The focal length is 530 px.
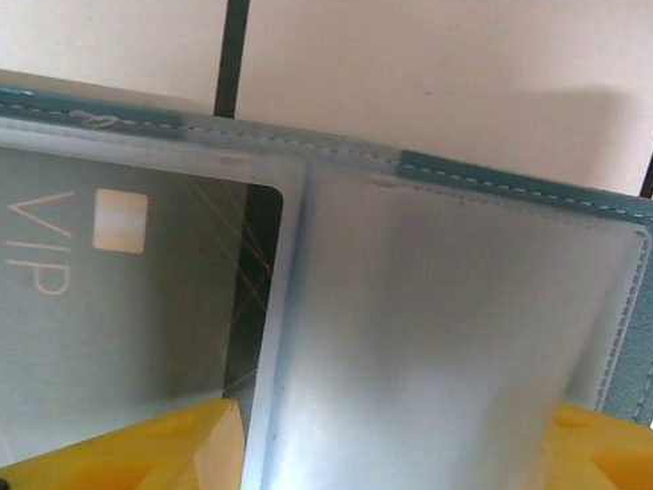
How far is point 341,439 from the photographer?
10.7 cm

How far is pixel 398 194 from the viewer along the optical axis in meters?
0.096

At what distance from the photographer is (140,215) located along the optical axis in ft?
0.307

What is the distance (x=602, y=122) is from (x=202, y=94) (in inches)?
3.43

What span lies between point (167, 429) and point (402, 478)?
49 millimetres

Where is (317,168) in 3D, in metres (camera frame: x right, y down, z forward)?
(-0.002, -0.015, 0.102)

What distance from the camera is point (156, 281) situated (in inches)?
3.85

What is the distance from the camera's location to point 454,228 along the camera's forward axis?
0.304ft

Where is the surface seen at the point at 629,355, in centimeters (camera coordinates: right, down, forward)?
(6.1, 2.2, 10.2)

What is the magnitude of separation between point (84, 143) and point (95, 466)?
0.051 metres

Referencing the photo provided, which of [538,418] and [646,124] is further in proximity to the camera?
[646,124]

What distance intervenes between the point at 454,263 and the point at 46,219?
0.071m

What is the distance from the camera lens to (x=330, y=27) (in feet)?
0.328

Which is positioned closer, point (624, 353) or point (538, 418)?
point (538, 418)

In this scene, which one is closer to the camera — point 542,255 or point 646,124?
point 542,255

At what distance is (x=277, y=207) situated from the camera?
3.85 inches

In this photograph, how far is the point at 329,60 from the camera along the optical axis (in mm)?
102

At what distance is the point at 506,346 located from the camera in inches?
3.72

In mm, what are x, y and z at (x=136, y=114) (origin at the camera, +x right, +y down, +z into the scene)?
(-34, -24, 97)

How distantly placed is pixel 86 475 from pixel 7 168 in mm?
51

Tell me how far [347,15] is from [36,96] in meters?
0.058
